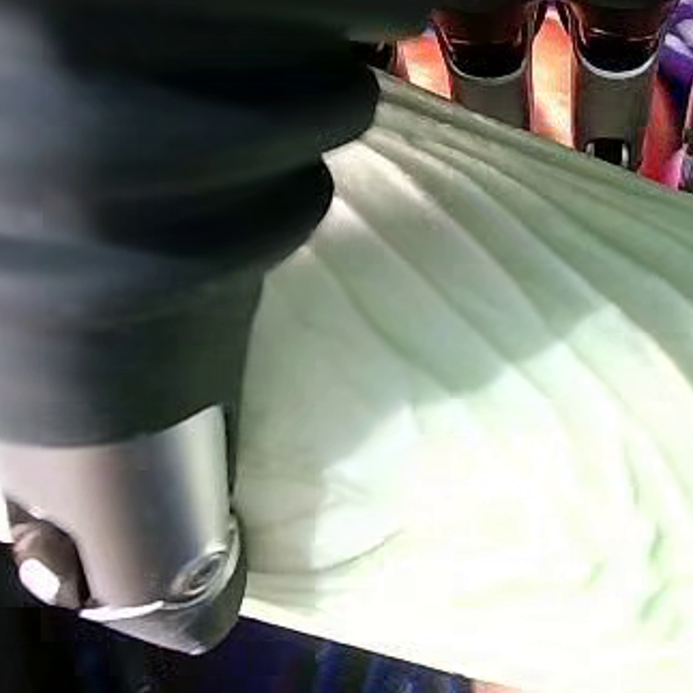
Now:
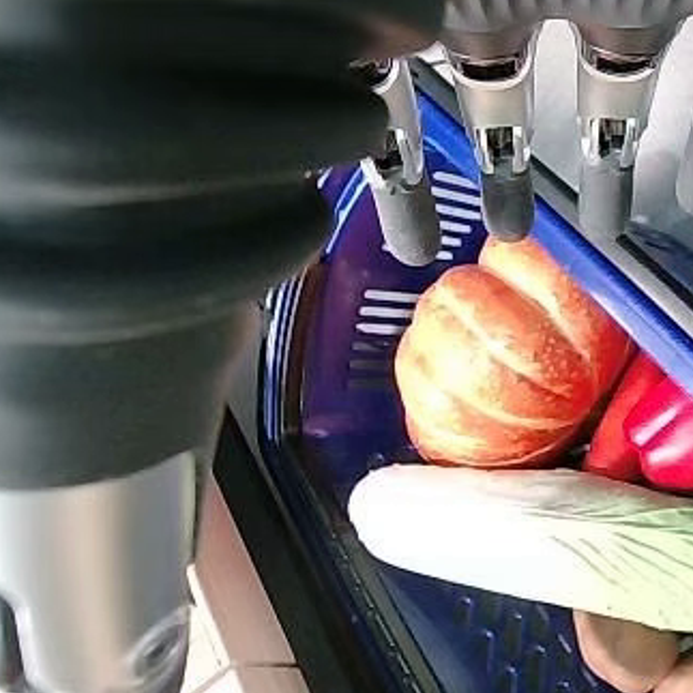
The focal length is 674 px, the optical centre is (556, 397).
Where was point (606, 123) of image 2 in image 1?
moved
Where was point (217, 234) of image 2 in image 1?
on the gripper
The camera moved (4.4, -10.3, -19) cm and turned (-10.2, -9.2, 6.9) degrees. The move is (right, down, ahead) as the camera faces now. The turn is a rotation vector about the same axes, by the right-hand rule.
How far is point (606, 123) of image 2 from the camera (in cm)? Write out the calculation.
Same point in image 1: it moved, so can't triangulate
Depth ≈ 14.4 cm
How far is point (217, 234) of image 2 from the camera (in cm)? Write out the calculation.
Same point in image 1: it moves with the camera, so can't triangulate
Depth ≈ 5.3 cm
